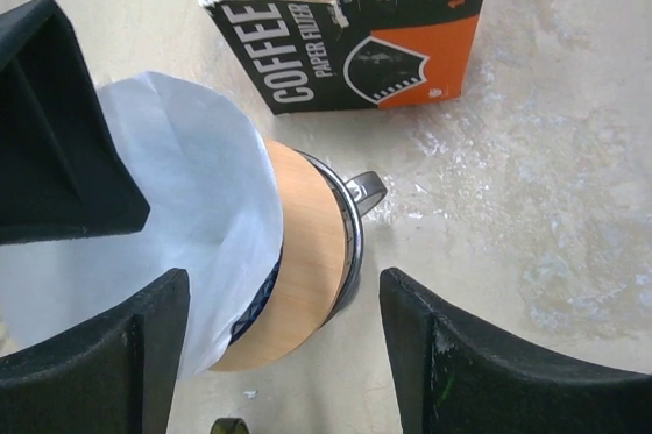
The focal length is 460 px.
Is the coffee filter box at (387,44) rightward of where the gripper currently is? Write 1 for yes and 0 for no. 1
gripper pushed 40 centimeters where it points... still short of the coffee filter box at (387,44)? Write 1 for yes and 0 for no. 0
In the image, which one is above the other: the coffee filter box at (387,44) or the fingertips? the coffee filter box at (387,44)
